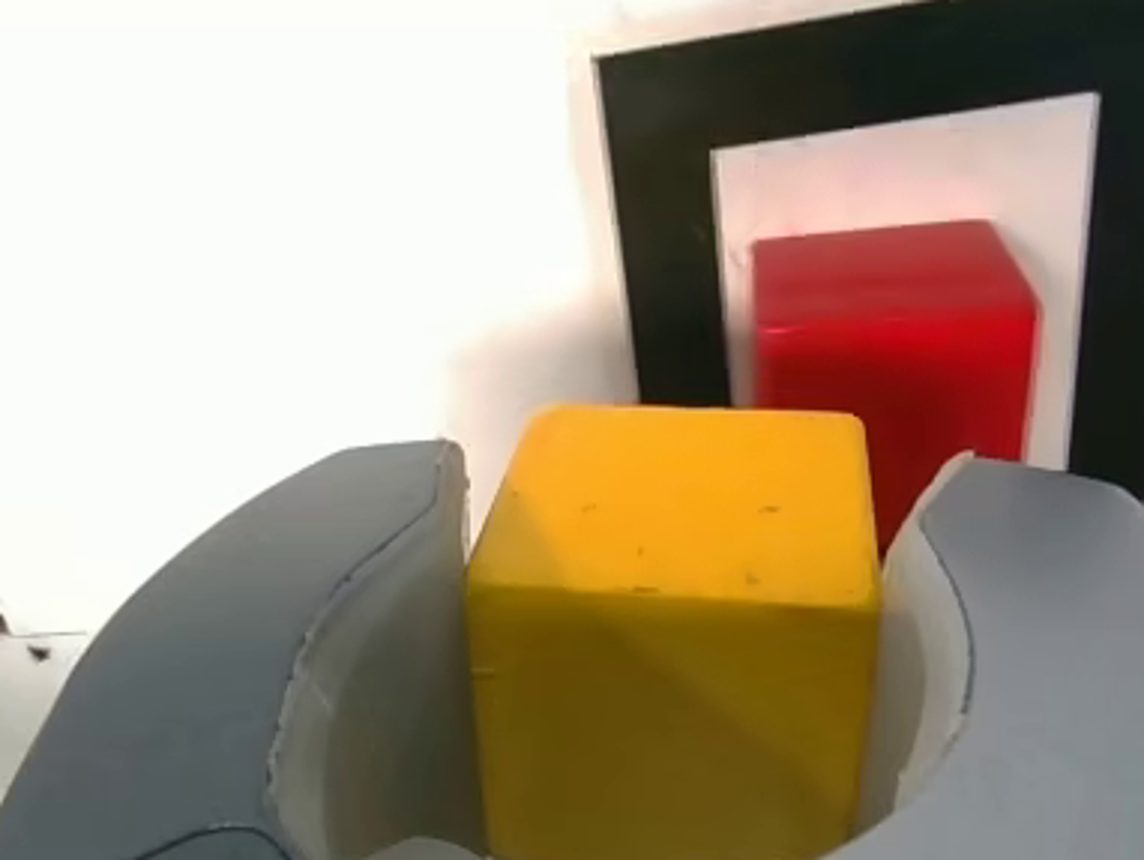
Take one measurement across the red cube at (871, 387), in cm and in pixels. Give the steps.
Physical size ≈ 4.0 cm
Endpoints: (756, 391), (1031, 383)
Size in pixels = √((1031 − 756)² + (391 − 383)²) = 275 px
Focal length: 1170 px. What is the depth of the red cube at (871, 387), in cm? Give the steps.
Depth = focal length × physical size ÷ size in pixels = 1170 × 4.0 ÷ 275 = 17.0 cm
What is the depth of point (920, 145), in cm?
19.6
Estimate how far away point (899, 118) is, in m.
0.194
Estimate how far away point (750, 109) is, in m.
0.197
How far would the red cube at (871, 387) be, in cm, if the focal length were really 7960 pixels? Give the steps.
Depth = focal length × physical size ÷ size in pixels = 7960 × 4.0 ÷ 275 = 115.8 cm
